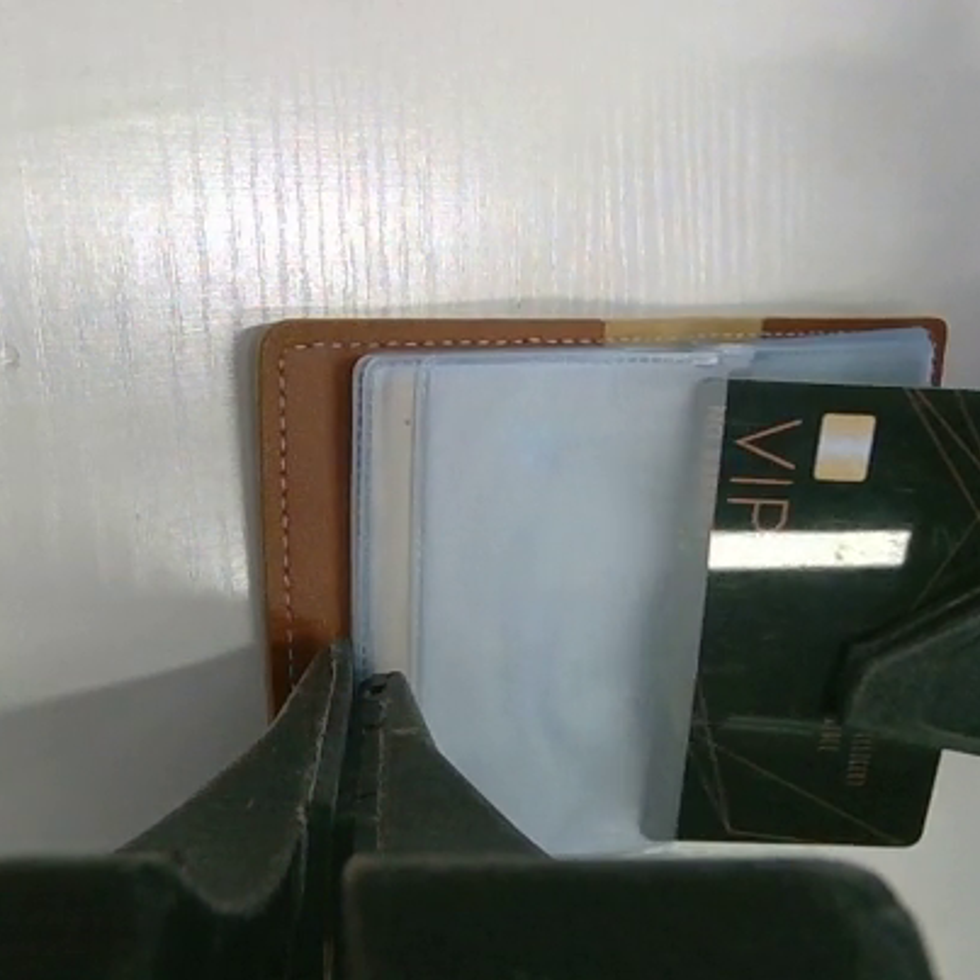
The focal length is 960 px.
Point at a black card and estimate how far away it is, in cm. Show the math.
Location: (857, 499)
Opposite edges: (823, 841), (875, 387)
Size in pixels = √((875 - 823)² + (841 - 387)²) = 457 px
True size ≈ 8.3 cm
Distance from the camera = focal length · true size / size in pixels = 960 · 8.3 / 457 = 17.4 cm
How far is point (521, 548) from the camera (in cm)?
15.6
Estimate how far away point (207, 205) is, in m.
0.132
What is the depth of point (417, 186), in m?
0.147
